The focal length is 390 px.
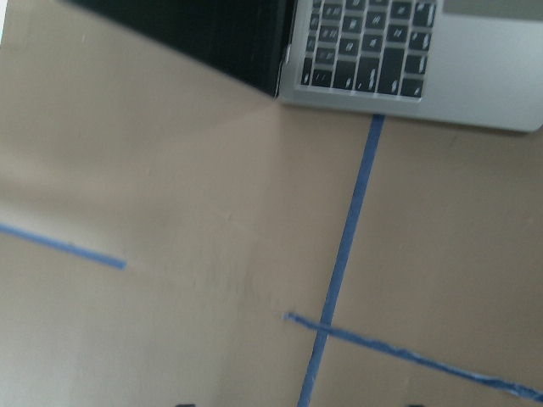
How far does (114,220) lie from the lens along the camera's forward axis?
40.3cm

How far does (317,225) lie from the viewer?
35.7 cm

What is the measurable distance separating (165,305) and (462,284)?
0.908 feet

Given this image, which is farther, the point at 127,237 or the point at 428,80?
the point at 127,237

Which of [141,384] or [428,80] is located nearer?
[428,80]

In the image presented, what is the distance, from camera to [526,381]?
324mm

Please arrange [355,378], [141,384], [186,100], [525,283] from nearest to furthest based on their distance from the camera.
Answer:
[525,283] → [355,378] → [186,100] → [141,384]

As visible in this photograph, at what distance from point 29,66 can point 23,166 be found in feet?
0.350

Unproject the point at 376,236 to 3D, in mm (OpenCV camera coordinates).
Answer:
(91, 27, 346)

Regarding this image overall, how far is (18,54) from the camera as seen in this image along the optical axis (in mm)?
421

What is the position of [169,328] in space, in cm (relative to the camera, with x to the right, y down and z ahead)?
(-10.3, 12.3, 39.5)

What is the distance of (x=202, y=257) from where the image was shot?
0.384 m

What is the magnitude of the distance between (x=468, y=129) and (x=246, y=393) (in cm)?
31.3

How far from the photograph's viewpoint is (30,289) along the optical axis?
1.413ft

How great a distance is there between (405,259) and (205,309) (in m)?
0.193

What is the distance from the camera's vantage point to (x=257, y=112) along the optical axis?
36.5 centimetres

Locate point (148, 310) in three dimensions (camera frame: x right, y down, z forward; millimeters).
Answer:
(-125, 106, 400)

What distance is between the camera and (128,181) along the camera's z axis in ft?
1.306

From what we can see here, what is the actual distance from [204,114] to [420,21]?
205 mm

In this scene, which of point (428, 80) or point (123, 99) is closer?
point (428, 80)

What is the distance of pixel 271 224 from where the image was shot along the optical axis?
367 mm

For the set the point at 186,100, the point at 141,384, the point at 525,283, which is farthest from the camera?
the point at 141,384

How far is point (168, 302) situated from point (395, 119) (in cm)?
27.6
